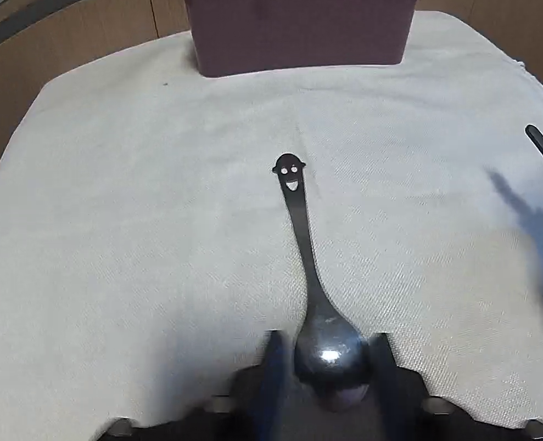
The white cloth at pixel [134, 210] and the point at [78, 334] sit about 7.4 cm from each other.
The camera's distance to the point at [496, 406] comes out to 9.5 cm.
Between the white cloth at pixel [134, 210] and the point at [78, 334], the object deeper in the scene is the white cloth at pixel [134, 210].
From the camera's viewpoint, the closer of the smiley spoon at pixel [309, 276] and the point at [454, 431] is the point at [454, 431].
